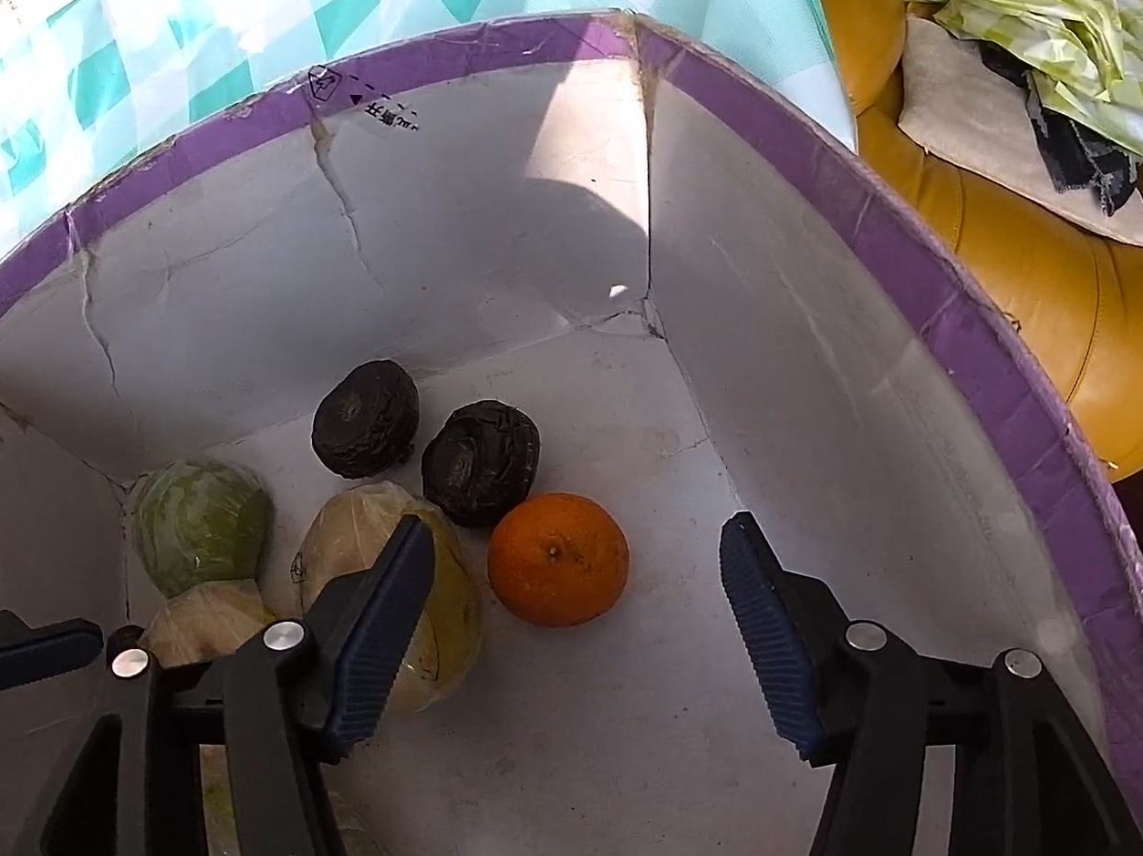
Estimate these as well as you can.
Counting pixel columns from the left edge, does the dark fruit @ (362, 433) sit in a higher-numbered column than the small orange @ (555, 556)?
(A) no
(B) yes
(A) no
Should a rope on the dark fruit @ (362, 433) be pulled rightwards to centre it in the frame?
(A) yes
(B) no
(A) yes
